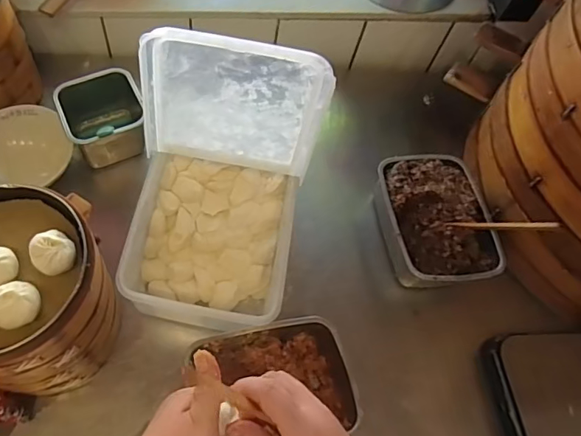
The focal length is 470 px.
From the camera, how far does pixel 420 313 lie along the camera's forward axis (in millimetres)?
688

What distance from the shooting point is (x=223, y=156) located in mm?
623

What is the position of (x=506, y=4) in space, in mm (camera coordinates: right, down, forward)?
(355, -362, 837)

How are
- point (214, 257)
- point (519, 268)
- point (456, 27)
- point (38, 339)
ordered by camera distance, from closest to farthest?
1. point (38, 339)
2. point (214, 257)
3. point (519, 268)
4. point (456, 27)

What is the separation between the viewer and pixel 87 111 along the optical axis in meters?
0.71

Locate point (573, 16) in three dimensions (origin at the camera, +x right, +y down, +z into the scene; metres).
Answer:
(0.319, -0.234, 0.585)

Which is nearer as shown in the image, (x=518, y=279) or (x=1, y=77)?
(x=1, y=77)

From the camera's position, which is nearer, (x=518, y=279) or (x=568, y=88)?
(x=568, y=88)

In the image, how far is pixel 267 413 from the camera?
0.39 metres

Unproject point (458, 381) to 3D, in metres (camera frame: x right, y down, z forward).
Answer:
(0.208, 0.205, 0.664)

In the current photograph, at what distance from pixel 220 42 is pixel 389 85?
61.6cm

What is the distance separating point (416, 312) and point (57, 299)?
0.47 metres

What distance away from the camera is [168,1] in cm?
77.4

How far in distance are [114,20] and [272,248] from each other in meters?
0.49

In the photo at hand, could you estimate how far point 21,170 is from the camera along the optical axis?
0.64 m

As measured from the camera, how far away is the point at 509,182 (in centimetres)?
69.5

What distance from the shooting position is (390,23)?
0.92 meters

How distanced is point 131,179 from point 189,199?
148 mm

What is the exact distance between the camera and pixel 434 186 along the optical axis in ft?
2.29

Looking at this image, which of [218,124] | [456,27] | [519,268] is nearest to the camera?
[218,124]

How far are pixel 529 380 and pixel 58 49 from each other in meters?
0.88

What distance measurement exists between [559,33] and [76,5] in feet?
2.31

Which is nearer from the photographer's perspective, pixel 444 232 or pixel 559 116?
pixel 559 116
